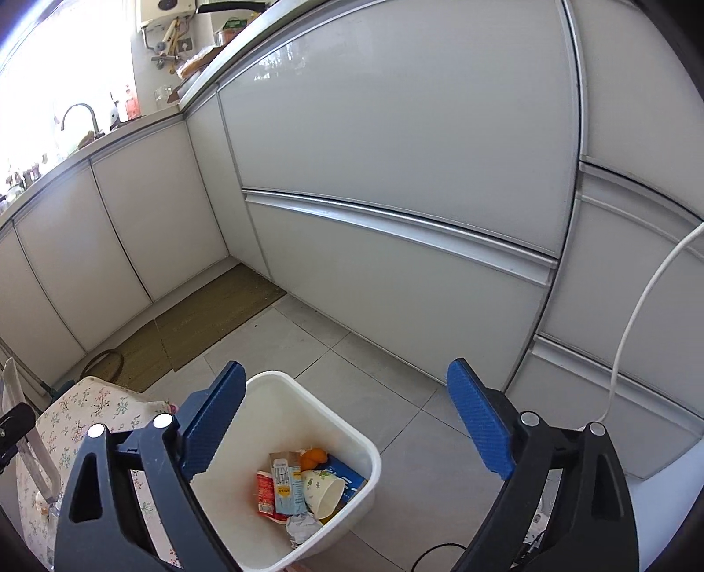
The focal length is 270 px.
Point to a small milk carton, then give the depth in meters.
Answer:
(286, 483), 0.379 meters

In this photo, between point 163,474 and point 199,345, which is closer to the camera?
point 163,474

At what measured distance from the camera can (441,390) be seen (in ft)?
1.899

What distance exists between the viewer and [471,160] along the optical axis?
246mm

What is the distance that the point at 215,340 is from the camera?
0.825 metres

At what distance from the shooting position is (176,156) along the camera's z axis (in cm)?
78.9

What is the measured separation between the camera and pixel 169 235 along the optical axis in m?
0.890

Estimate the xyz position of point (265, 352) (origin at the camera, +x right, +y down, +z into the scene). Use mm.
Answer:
(-239, 179, 761)

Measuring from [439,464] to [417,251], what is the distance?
0.420 metres

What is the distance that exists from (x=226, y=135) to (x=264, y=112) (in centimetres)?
22.8

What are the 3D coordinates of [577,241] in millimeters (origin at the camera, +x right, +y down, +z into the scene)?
(234, -50, 199)

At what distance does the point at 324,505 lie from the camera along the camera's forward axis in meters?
0.352

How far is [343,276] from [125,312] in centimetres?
94.7

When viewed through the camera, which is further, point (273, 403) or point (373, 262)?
point (373, 262)

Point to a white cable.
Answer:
(634,317)

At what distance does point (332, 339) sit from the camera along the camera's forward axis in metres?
0.766

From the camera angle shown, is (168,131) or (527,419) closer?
(527,419)

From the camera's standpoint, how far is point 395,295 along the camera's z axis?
467mm

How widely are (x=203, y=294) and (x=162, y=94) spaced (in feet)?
3.552
